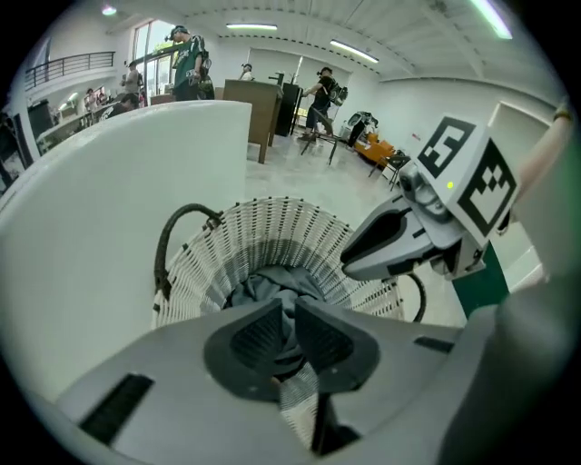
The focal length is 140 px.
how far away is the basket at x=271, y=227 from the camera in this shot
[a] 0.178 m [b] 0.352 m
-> b
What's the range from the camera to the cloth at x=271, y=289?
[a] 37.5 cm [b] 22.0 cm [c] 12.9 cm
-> a
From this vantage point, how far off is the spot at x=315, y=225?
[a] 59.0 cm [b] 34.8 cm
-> b
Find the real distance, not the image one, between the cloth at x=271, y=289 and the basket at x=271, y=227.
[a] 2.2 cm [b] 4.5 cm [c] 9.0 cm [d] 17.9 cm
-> d
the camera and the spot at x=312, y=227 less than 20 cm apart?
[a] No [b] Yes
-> a
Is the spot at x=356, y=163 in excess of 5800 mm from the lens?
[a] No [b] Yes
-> a
